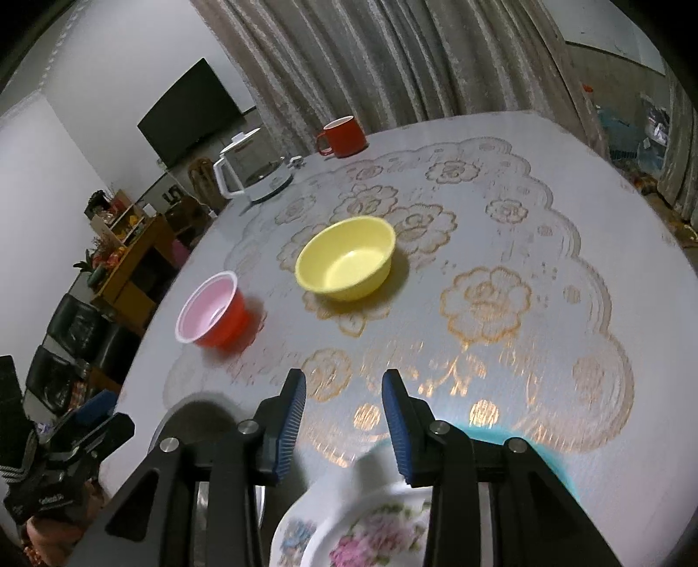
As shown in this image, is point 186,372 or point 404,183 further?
point 404,183

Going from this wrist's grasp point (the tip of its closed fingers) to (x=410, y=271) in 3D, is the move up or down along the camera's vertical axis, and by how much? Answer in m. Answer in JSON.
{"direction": "up", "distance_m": 0.073}

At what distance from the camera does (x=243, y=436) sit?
0.07 m

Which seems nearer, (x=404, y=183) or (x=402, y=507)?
(x=402, y=507)

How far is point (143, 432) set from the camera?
30.4 centimetres

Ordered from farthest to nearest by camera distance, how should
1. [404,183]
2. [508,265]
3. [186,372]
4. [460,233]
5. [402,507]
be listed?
[404,183]
[186,372]
[460,233]
[508,265]
[402,507]

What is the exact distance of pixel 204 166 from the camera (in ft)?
6.29

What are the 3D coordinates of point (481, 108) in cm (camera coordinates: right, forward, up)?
(85.8, 116.4, 121.5)

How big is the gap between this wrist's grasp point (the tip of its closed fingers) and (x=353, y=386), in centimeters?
10.7

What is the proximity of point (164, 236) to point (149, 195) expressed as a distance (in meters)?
0.53

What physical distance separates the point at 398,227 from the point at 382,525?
327 millimetres

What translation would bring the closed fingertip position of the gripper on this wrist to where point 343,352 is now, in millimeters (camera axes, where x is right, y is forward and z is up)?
(0, 127, -9)

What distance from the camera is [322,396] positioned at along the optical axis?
0.24 meters

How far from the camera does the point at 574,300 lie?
0.589ft

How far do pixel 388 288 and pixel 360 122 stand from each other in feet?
5.39

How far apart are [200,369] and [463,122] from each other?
0.74 meters

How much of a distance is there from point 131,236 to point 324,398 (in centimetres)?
334.6

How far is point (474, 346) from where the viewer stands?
205mm

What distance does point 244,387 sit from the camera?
0.28m

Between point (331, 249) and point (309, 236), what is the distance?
101 millimetres

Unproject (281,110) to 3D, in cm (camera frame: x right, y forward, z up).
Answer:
(-42.7, 146.8, 135.1)

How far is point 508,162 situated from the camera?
33.6cm

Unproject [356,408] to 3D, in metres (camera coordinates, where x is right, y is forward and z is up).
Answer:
(0.011, 0.216, -0.088)

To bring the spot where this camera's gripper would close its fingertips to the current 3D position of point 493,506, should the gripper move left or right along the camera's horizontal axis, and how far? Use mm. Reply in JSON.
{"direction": "right", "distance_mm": 41}

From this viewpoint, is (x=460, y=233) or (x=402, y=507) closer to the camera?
(x=402, y=507)

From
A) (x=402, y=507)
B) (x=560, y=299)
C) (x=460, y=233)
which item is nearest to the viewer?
(x=402, y=507)

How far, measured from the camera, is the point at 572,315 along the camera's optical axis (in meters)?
0.17
